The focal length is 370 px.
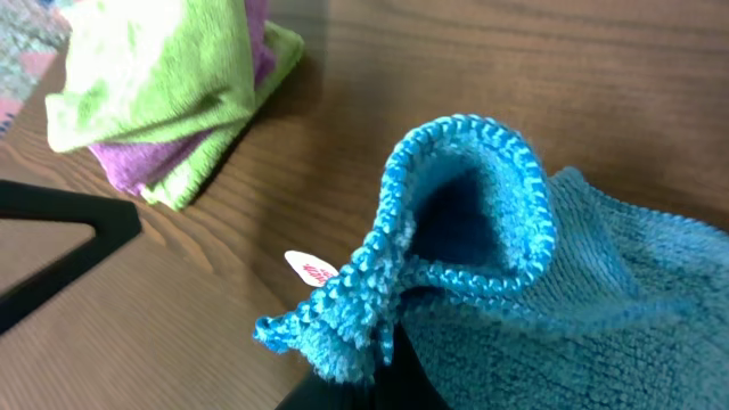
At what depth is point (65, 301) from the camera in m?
0.312

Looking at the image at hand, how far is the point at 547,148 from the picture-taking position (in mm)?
184

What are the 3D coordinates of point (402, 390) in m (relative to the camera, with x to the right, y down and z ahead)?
(0.006, 0.029, 0.058)

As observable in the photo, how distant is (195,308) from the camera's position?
24.6 centimetres

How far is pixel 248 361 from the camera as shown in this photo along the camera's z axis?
0.702ft

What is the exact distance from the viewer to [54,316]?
0.310 meters

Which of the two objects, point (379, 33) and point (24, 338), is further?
point (24, 338)

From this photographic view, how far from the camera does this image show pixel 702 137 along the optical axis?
0.158 metres

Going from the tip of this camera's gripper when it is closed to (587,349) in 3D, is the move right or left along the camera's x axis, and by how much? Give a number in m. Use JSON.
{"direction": "right", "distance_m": 0.082}

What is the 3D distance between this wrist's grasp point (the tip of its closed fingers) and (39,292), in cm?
11.0

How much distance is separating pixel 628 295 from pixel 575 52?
13.0 centimetres

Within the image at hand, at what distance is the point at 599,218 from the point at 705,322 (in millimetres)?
48

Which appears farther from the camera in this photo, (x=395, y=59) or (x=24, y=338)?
(x=24, y=338)

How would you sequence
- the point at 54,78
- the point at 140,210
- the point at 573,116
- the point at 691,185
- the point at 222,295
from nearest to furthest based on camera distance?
the point at 691,185 → the point at 573,116 → the point at 222,295 → the point at 140,210 → the point at 54,78

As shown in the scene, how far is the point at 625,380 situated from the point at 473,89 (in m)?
0.157

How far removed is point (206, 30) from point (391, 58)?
0.119 meters

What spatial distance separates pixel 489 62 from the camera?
217mm

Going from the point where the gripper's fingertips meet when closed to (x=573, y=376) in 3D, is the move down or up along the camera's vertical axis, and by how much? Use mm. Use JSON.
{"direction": "down", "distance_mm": 27}

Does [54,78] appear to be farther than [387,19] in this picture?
Yes

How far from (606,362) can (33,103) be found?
0.691 m

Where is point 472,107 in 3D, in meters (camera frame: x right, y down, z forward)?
(0.063, -0.055, 0.211)

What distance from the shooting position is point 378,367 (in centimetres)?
6.4

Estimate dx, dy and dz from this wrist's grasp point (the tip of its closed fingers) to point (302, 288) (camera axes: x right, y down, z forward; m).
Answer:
(-0.034, 0.015, 0.121)

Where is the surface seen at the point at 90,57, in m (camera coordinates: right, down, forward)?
(-0.200, -0.108, 0.271)

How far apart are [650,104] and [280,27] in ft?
0.820

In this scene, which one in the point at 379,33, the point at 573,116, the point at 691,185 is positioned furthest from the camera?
the point at 379,33

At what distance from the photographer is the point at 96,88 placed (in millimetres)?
255
